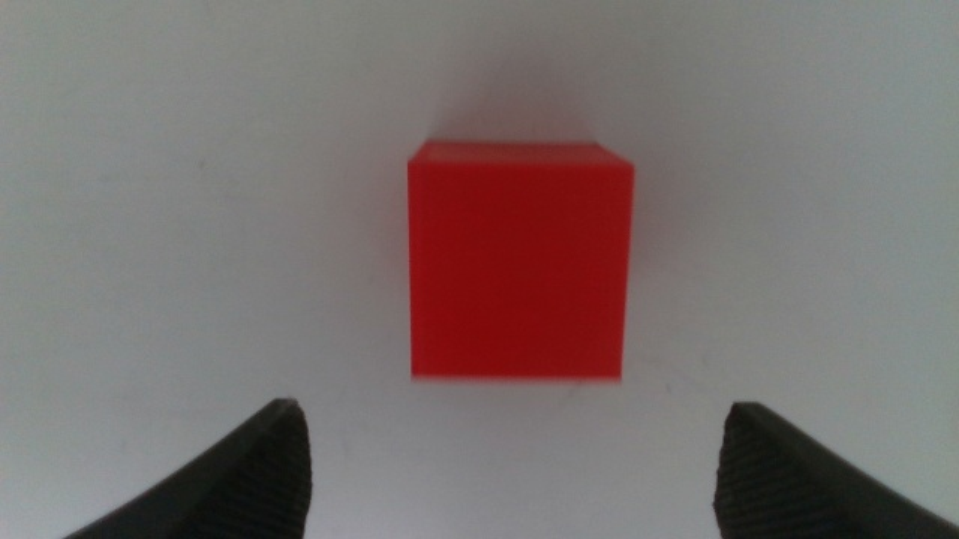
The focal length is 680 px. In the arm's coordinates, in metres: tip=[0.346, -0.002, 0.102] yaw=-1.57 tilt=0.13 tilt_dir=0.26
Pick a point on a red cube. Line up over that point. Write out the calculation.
Red cube: at (519, 258)
Spot straight below the gripper: (514, 371)
Gap right in the picture: about 0.001 m
Gap up in the picture: about 0.026 m
Picture right, in the arm's axes = (cos(yaw), sin(yaw)) = (cos(-1.57), sin(-1.57)) = (0.001, -1.000)
Picture up, in the arm's axes = (-sin(yaw), cos(yaw)) = (1.000, 0.001)
Move = gap right * picture right + gap up * picture up = 0.001 * (0.001, -1.000) + 0.026 * (1.000, 0.001) = (0.026, -0.001) m
New position = tip + move = (0.346, -0.002) + (0.026, -0.001) = (0.372, -0.003) m
Length of the move = sqrt(0.026^2 + (-0.001)^2) = 0.026 m
Lined up before the move (within 0.02 m)? 0.026 >= 0.02, so no
